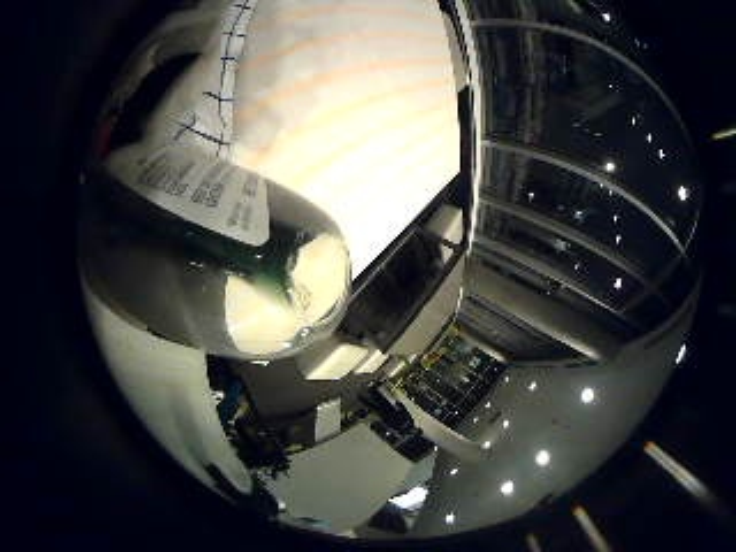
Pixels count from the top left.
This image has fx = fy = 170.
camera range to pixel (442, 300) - 134 centimeters.
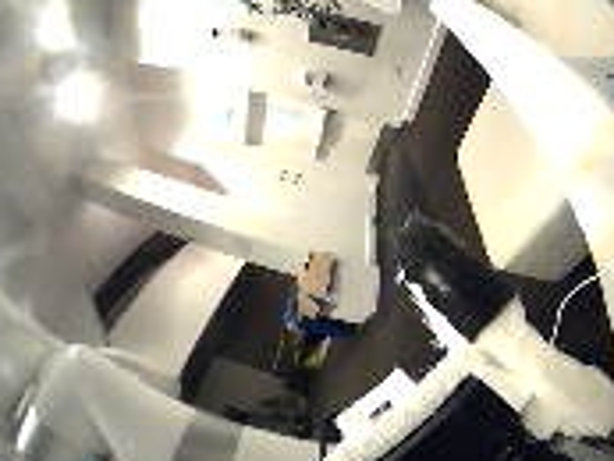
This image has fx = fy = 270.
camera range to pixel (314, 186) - 384 centimeters.
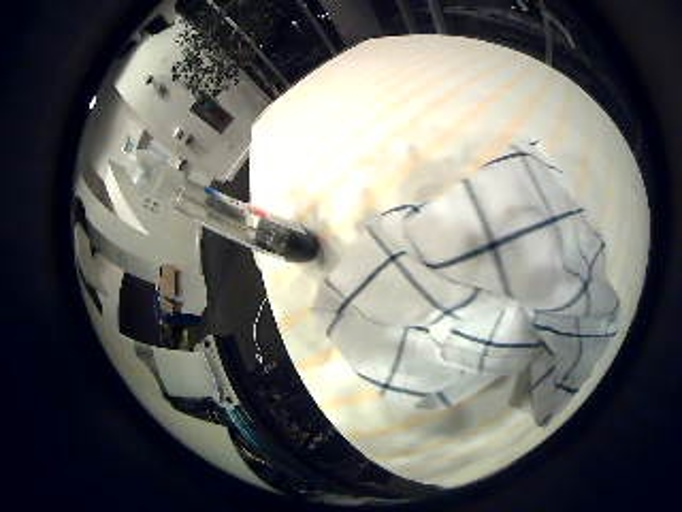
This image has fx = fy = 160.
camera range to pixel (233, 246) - 149 centimeters.
